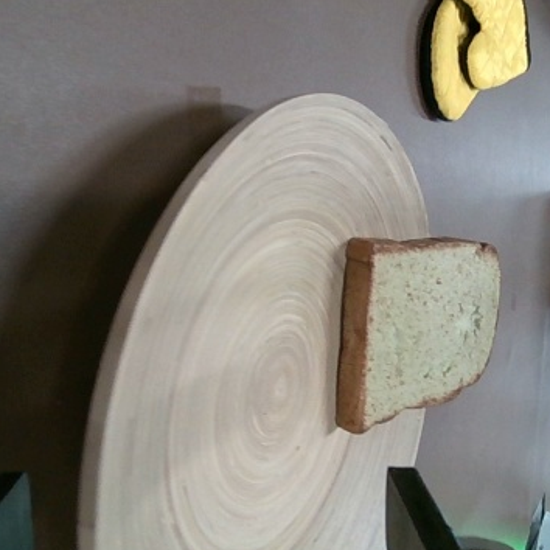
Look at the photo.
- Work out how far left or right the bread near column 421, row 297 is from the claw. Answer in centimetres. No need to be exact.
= 12 to the right
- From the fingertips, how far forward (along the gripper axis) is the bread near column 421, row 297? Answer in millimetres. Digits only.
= 213
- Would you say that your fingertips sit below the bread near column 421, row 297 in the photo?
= yes
